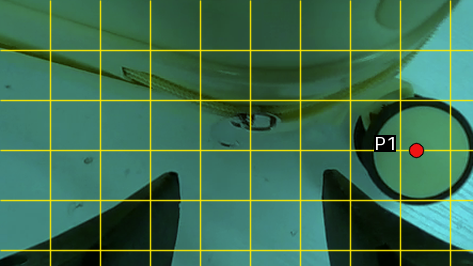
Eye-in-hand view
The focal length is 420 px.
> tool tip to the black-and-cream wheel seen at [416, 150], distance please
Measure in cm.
About 10.5 centimeters.
